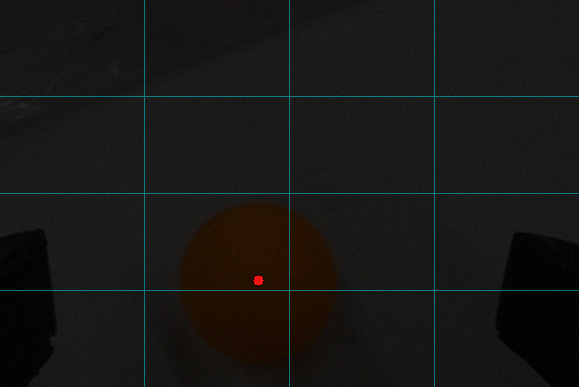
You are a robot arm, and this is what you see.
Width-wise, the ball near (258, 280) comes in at 38 mm.
